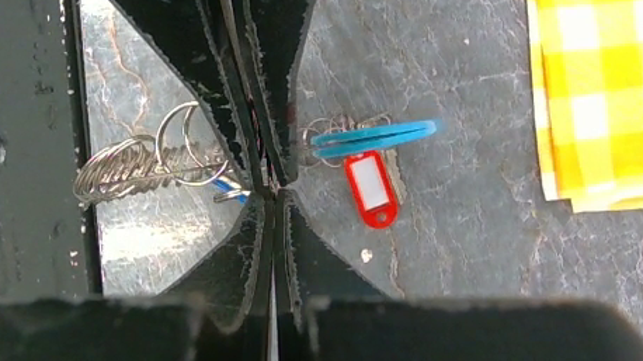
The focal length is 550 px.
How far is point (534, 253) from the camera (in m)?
0.318
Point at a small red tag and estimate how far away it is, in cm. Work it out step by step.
Location: (367, 176)
Opposite edges: (359, 154), (386, 227)
Span in the image = √((386 - 359)² + (227 - 154)²) = 78 px
True span ≈ 4.6 cm
Depth = focal length × true span / span in the image = 550 × 4.6 / 78 = 32.4 cm
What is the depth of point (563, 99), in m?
0.308
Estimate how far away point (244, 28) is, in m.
0.093
